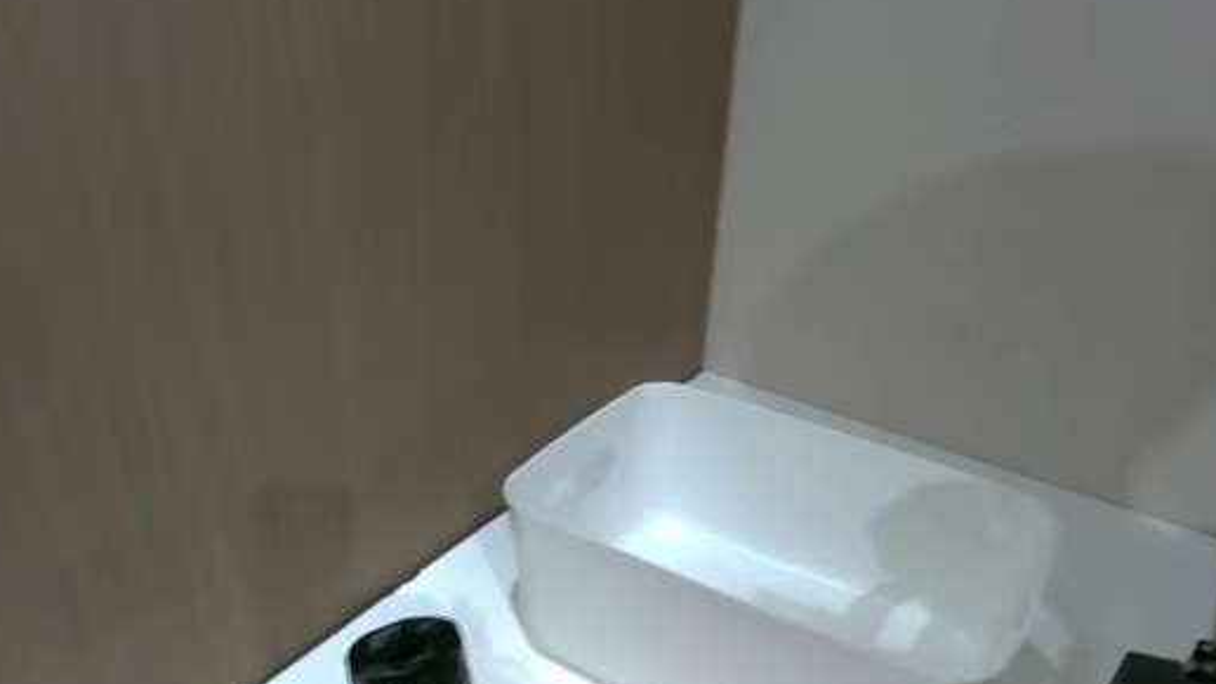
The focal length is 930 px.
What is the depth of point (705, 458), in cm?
68.9
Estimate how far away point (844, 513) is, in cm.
65.2
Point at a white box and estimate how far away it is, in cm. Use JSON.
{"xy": [781, 581], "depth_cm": 67.9}
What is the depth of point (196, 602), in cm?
50.6
